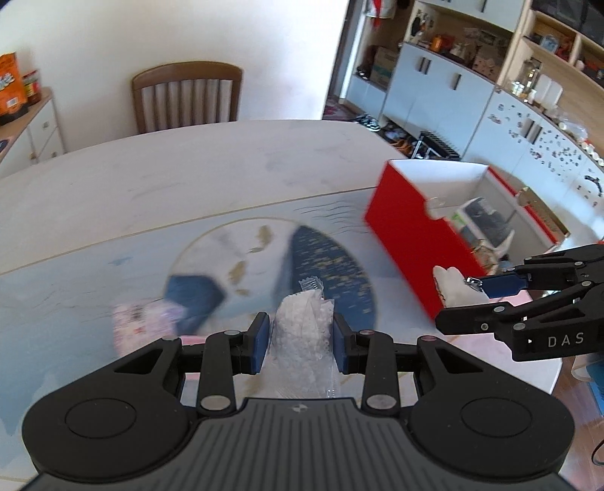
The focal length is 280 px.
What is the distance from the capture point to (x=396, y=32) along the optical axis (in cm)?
203.1

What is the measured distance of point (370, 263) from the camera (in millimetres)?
373

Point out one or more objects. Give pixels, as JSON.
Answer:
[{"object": "clear plastic bag", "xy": [302, 340]}]

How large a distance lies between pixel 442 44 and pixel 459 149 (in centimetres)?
103.9

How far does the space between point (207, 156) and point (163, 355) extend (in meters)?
0.468

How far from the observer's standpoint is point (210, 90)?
98.7 centimetres

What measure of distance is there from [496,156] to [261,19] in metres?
1.719

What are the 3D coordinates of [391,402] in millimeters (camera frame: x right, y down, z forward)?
(23, 37, 59)

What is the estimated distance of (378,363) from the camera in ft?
0.261

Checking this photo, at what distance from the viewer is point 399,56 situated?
2.009 meters

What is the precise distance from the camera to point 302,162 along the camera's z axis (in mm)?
510

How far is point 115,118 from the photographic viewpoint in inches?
35.71

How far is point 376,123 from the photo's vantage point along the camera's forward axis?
253.7cm

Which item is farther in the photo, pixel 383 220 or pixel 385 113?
pixel 385 113

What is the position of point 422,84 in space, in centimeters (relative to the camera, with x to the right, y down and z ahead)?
(105.4, -142.8, 192.5)

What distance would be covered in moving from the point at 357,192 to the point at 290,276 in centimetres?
22.2

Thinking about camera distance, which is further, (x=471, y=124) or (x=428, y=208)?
(x=471, y=124)

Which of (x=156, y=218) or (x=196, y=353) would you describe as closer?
(x=196, y=353)
